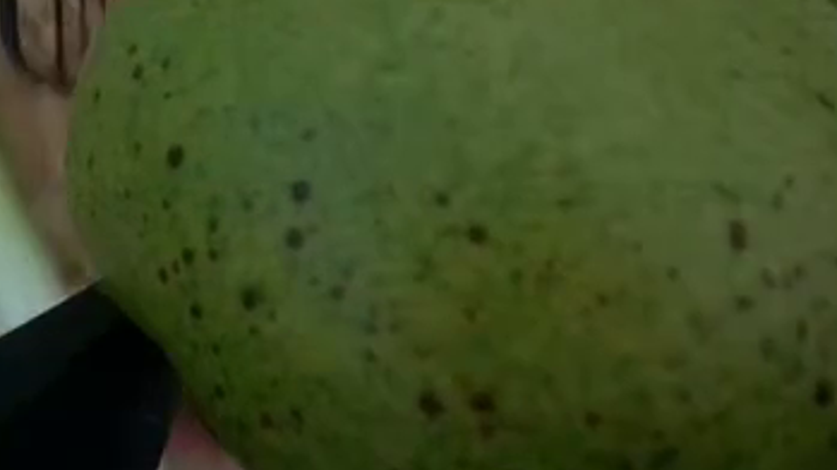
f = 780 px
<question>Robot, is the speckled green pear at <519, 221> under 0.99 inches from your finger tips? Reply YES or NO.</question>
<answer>NO</answer>
